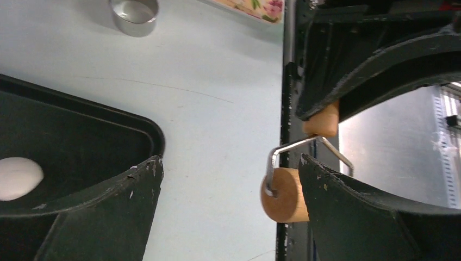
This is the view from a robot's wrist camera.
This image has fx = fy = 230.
As the wrist camera sees it, which direction, left or right, takes the gripper away from contact with the dough? Format: JSON
Answer: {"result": "right"}
Would an on-camera flash light the wooden handle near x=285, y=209 more strongly than the dough? Format: JSON
Answer: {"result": "yes"}
If the image were rotated 90 degrees clockwise, would the wooden handle be below or above the dough? Format: JSON
Answer: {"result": "below"}
